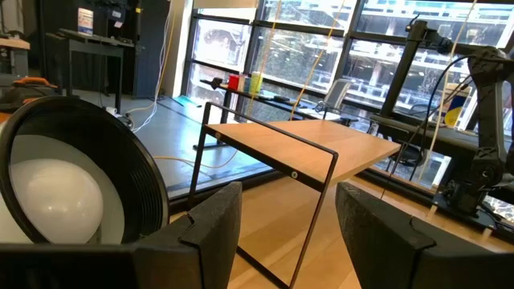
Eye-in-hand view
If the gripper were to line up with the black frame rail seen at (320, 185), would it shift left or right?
right
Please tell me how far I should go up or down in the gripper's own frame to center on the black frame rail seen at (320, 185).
7.0 centimeters down
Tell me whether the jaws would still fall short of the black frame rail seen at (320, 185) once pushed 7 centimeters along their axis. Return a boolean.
True
